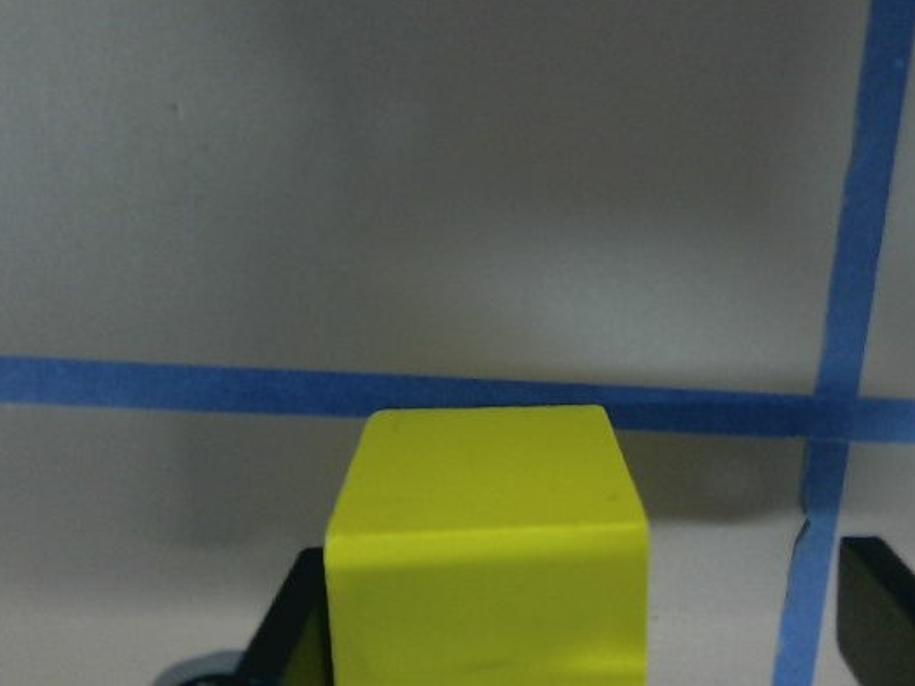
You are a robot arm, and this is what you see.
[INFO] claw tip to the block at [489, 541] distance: 1.7in
